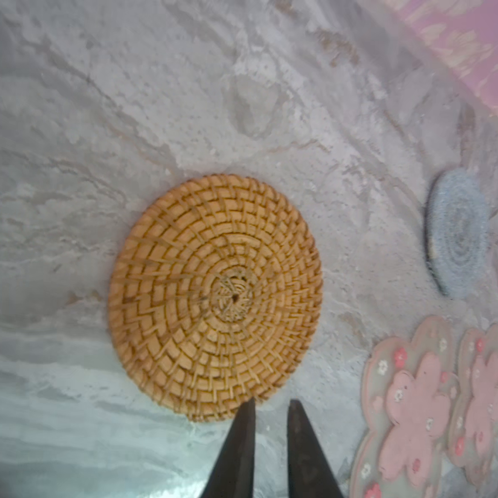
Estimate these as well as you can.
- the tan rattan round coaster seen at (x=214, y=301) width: 106 mm.
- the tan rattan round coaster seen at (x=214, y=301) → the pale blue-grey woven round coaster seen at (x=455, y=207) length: 230 mm.
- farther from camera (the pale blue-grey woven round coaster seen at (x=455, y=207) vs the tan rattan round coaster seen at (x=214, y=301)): The pale blue-grey woven round coaster.
